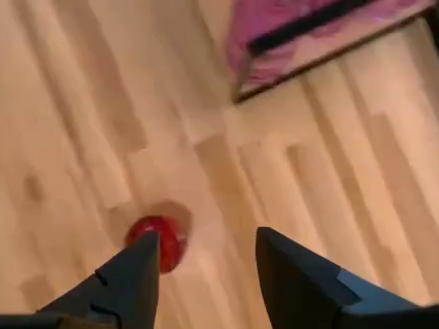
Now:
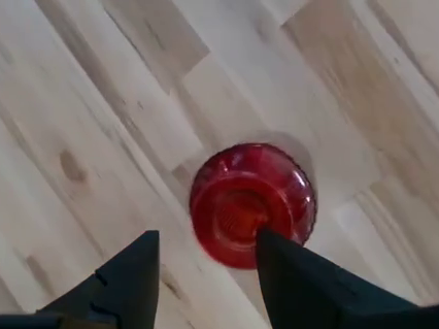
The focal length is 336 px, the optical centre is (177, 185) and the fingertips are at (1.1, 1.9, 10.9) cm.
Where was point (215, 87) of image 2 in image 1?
[148, 166]
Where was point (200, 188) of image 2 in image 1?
[136, 230]
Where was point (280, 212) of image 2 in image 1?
[170, 250]
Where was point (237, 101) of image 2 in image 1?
[158, 178]
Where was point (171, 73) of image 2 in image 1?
[123, 150]
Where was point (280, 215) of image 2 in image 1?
[170, 251]
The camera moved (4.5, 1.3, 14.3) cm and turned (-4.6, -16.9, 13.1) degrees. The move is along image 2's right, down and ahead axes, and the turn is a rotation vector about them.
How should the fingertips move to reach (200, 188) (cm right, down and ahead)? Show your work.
In image 1: (136, 230)
Lens distortion: small
With the camera's turn undone = (136, 230) rotated by (4.6, 16.9, -13.1) degrees = (243, 200)
Disparity in x = 243 - 200 = 43 px
Pixels from centre = 243 - 177 = 66 px
Depth = (focal length × move right - pixels from centre × move ahead) / disparity = (336 × 4.5 - 66 × 14.3) / 43 = (1512 - 943.8) / 43 = 568.2 / 43 = 13.2 cm
Right of the camera = (x - centre x) × depth / focal length = (200 - 177) × 13.2 / 336 = 0.9 cm
Down from the camera = (y - centre y) × depth / focal length = (188 - 185) × 13.2 / 336 = 0.1 cm
From the fingertips = (right, down, depth) - fingertips = (0.9, 0.1, 13.2) - (1.1, 1.9, 10.9) = (-0.2, -1.8, 2.3) cm
Would closing now pinch that exact spot? no
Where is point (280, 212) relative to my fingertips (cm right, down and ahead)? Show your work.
In image 1: (170, 250)
Lens distortion: small
With the camera's turn undone = (170, 250) rotated by (4.6, 16.9, -13.1) degrees = (283, 213)
Disparity in x = 283 - 280 = 3 px, too small to triangulate
Depth by eye ≈ 11.6 cm
Right of the camera = (x - centre x) × depth / focal length = (280 - 177) × 11.6 / 336 = 3.6 cm
Down from the camera = (y - centre y) × depth / focal length = (212 - 185) × 11.6 / 336 = 0.9 cm
From the fingertips = (right, down, depth) - fingertips = (3.6, 0.9, 11.6) - (1.1, 1.9, 10.9) = (2.5, -1.0, 0.7) cm
Would closing now pinch that exact spot? maybe
